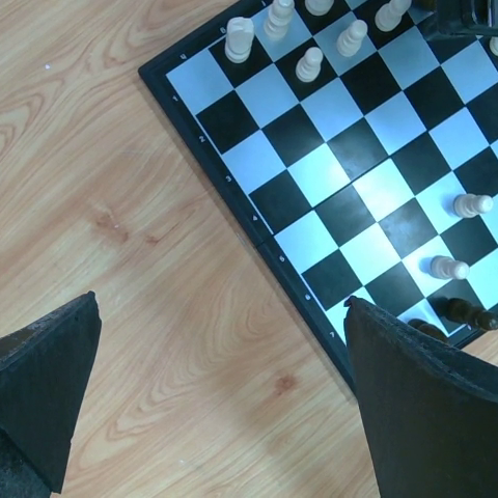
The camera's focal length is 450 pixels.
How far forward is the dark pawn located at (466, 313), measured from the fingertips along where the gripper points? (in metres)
About 0.073 metres.
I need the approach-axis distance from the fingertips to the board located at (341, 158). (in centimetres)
About 16.1 centimetres.
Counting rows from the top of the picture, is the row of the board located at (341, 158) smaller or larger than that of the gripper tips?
Smaller.
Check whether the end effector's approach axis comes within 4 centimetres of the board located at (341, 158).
No.
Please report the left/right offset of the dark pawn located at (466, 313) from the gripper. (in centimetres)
Right 15.9 centimetres.
